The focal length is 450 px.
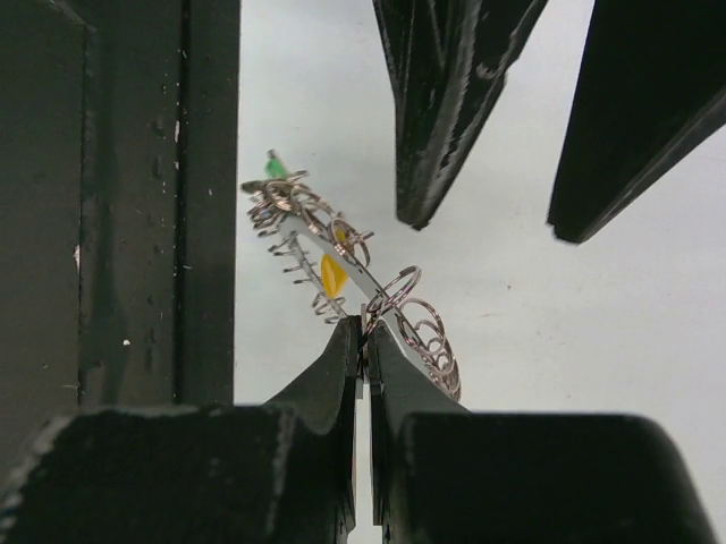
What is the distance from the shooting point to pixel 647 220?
1.562 ft

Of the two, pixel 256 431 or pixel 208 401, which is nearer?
pixel 256 431

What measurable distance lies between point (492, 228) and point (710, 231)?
301mm

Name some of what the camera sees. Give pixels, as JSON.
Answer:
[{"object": "keyring", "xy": [399, 292]}]

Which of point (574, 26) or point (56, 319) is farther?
point (574, 26)

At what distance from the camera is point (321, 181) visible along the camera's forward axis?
355 mm

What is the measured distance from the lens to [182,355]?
324 mm

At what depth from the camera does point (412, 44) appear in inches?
3.24

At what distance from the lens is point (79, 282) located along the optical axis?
29.6 cm

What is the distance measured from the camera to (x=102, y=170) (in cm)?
29.9

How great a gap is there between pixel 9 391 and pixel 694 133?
0.370m

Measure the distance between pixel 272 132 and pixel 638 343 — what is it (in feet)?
1.409

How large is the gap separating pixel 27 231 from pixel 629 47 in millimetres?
337

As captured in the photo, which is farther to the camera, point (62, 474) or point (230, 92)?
point (230, 92)

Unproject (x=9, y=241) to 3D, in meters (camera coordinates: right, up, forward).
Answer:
(-0.230, 0.021, 0.281)

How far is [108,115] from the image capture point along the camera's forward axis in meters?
0.300

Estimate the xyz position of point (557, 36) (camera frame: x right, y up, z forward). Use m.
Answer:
(0.187, 0.235, 0.432)

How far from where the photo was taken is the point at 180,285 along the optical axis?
32.4 centimetres
